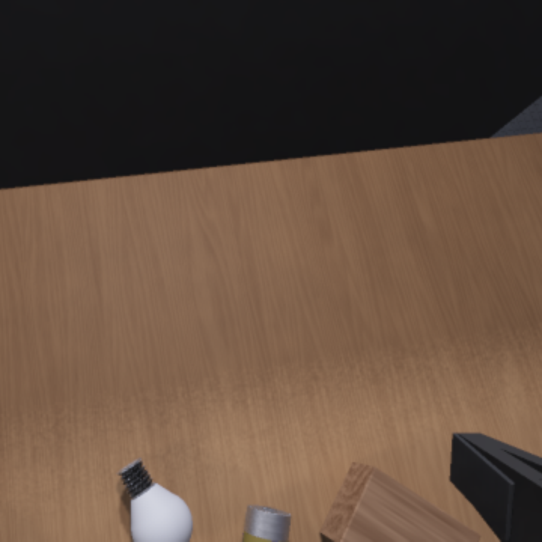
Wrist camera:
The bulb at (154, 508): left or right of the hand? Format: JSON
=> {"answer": "left"}
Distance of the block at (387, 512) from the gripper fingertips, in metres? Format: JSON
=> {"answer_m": 0.236}
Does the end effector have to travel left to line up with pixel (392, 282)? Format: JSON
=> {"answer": false}
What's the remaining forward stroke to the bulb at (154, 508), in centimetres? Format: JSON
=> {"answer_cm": 16.2}
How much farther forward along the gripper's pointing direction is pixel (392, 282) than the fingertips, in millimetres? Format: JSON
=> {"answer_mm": 265}
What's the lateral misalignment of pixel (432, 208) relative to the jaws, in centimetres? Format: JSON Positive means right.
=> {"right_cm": 17.6}
